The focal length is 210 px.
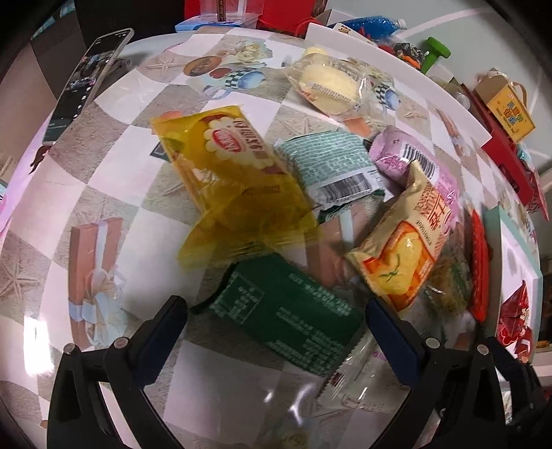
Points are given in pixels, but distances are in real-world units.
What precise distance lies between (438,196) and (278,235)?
0.112 metres

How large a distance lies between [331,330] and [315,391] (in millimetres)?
53

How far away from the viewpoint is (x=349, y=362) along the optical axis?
10.3 centimetres

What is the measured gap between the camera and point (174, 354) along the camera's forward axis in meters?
0.102

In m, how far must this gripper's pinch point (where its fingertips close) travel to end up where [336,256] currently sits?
0.046

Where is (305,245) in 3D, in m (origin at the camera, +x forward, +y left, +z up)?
(0.131, -0.019, -0.005)

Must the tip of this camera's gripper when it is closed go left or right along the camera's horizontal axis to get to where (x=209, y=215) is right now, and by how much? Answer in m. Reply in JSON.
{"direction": "left", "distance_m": 0.026}

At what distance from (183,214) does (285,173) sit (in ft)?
0.230

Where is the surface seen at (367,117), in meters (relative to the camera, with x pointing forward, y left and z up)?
(0.180, -0.097, 0.124)

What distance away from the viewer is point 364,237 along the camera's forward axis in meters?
0.139

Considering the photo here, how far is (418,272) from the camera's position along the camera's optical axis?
0.108 m

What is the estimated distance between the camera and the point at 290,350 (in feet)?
0.296

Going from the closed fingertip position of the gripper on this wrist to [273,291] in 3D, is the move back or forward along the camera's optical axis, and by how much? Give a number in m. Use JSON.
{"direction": "back", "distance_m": 0.033}

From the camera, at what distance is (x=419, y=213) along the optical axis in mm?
108

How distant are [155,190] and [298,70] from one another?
6.04 inches

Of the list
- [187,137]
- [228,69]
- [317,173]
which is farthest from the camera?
[228,69]

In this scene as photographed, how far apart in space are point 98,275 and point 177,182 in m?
0.087

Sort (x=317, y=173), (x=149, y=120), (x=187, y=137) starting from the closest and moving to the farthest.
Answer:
1. (x=187, y=137)
2. (x=317, y=173)
3. (x=149, y=120)

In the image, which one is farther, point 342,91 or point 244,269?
point 342,91

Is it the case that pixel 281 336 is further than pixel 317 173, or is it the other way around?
pixel 317 173

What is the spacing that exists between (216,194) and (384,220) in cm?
10.0

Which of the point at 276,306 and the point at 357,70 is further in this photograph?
the point at 357,70

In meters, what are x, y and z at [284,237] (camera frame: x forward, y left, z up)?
(0.110, -0.005, 0.000)

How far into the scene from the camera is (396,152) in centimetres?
13.2

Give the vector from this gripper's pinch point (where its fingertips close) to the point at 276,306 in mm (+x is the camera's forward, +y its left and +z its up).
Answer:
(-35, -1, 3)

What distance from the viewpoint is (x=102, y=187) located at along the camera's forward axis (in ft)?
0.392

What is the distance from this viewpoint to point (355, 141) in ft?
0.420
